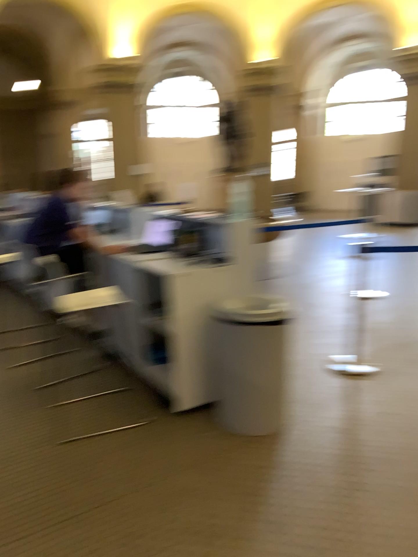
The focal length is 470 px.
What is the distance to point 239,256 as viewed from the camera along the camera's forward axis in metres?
3.03

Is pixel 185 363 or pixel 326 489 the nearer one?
pixel 326 489

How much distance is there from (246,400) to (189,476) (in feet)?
1.75

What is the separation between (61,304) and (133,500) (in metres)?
1.09

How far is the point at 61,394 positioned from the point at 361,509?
2.02 meters

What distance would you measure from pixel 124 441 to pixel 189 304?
853 mm

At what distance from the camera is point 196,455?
247 centimetres

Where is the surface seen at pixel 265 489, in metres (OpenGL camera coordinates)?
(0.26, -1.00, -2.20)

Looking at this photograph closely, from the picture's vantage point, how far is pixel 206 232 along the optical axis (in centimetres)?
359

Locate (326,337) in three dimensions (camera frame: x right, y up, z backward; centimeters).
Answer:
(104, -54, -416)

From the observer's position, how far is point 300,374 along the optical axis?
11.4 feet

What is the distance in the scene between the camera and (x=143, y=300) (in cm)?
335

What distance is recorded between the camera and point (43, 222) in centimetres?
322

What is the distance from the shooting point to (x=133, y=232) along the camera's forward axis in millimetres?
4324

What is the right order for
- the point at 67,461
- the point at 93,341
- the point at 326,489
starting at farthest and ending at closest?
the point at 93,341 → the point at 67,461 → the point at 326,489

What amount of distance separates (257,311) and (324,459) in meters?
0.85

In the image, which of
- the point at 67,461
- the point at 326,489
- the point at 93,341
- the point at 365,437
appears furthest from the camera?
the point at 93,341

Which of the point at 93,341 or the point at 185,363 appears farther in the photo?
the point at 93,341

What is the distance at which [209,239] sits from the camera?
3.53 meters

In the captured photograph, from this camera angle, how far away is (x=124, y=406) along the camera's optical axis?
298 centimetres

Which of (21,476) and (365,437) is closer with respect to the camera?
(21,476)

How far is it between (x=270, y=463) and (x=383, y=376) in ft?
4.63

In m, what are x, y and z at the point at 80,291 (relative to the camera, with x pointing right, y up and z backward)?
(-0.80, -0.09, -2.88)
